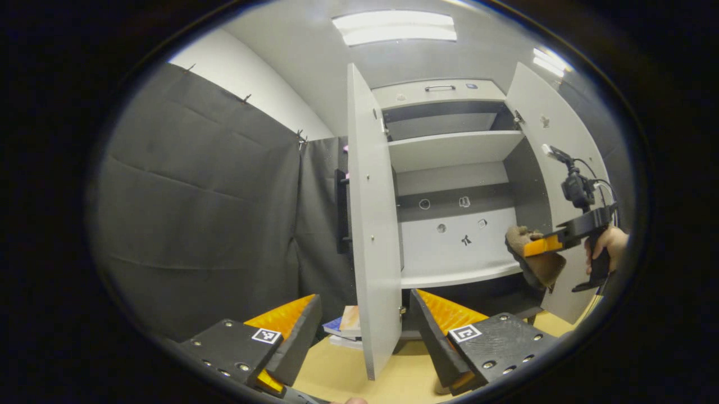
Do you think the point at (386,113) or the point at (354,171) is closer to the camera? the point at (354,171)
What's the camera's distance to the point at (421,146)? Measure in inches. about 22.3in
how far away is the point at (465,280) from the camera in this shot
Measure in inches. about 15.2in
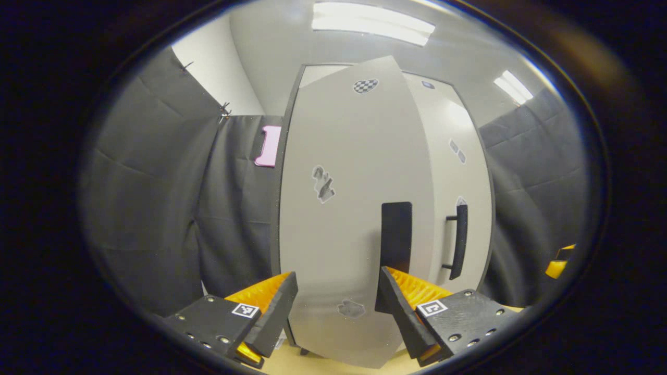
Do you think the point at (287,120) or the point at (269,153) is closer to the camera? the point at (287,120)
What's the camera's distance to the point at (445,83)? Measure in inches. about 15.1in
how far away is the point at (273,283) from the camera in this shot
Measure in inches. about 4.6in
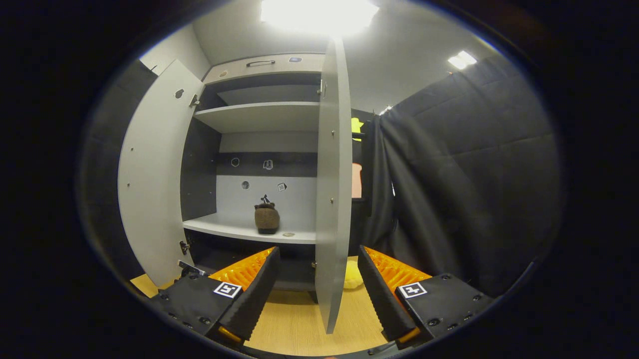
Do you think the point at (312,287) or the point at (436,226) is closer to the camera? the point at (312,287)
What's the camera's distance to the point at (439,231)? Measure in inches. about 27.0in
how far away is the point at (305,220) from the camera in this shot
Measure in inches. about 26.8in
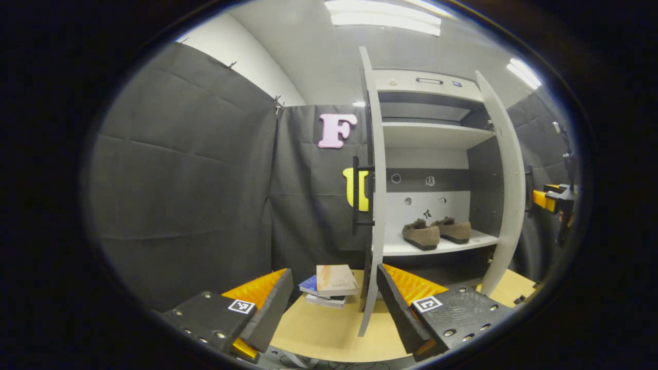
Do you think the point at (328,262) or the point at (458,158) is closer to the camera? the point at (458,158)
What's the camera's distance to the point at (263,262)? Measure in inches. about 42.0in
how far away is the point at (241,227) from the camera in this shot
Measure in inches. about 35.4in
